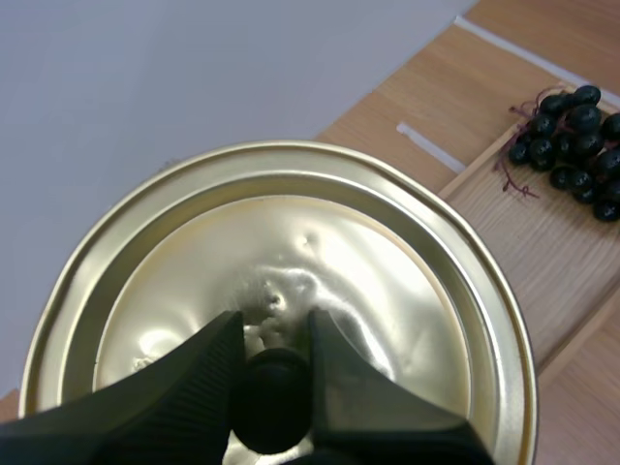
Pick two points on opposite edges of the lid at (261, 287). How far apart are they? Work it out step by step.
True size ≈ 16.5 cm
Opposite edges: (65, 267), (519, 314)
Size in pixels = sqrt((519 - 65)^2 + (314 - 267)^2) = 456 px
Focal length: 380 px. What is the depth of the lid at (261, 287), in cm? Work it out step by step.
Distance = focal length * true size / size in pixels = 380 * 16.5 / 456 = 13.8 cm
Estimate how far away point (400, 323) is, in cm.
14.3
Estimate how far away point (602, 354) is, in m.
0.271
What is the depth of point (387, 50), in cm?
38.4
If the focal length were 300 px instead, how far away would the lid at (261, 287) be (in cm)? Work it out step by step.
Distance = focal length * true size / size in pixels = 300 * 16.5 / 456 = 10.9 cm
